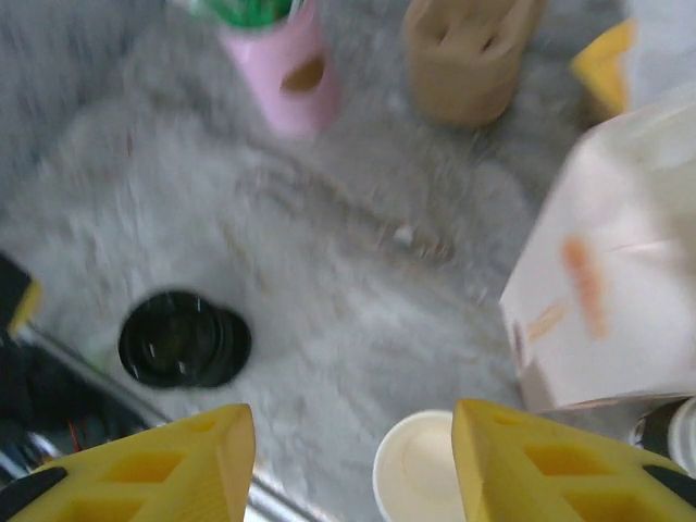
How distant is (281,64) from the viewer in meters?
0.43

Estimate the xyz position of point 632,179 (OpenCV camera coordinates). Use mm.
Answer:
(117, -34, 174)

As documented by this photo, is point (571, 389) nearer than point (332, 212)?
Yes

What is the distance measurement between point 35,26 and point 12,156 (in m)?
0.18

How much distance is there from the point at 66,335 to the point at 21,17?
429 millimetres

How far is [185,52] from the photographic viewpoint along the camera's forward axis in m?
0.63

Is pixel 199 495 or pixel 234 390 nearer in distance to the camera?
pixel 199 495

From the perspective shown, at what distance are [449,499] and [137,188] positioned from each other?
517mm

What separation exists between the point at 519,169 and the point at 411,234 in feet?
0.46

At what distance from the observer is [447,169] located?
19.22 inches

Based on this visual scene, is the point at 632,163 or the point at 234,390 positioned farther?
the point at 234,390

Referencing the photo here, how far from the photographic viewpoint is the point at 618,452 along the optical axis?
0.07m

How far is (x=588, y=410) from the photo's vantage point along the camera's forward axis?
38.1 centimetres

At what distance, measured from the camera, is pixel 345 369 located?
433 mm

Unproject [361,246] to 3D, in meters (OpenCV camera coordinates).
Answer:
(0.014, -0.017, 0.475)

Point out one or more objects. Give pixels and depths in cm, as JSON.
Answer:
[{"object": "cup", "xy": [419, 471], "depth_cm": 38.9}]

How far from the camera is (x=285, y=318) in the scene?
46.3 cm

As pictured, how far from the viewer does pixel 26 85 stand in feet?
1.96
